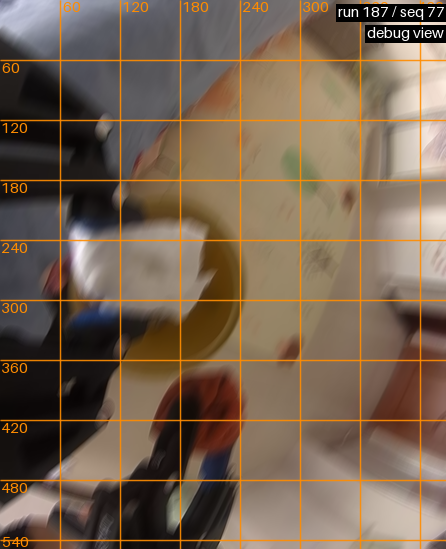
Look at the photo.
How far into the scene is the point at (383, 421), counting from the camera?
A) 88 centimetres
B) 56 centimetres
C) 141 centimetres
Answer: C)
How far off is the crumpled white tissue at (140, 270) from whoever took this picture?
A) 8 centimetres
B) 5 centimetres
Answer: A)
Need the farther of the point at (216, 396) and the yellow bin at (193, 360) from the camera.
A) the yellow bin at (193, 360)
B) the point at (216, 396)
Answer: A)
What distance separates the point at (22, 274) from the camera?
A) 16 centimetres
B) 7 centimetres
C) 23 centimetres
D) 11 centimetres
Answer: D)
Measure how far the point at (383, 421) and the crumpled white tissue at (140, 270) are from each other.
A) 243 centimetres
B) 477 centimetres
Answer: A)
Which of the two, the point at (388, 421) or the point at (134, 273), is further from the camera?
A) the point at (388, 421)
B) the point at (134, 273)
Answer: A)
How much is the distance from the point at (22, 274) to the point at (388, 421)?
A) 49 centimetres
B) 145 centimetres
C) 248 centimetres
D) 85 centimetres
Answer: C)
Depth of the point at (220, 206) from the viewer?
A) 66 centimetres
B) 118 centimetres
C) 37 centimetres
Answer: A)
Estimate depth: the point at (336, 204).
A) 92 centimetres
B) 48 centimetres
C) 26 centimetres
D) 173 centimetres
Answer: A)
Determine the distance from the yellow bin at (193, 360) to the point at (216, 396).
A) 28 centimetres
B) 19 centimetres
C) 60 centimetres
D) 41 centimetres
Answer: A)
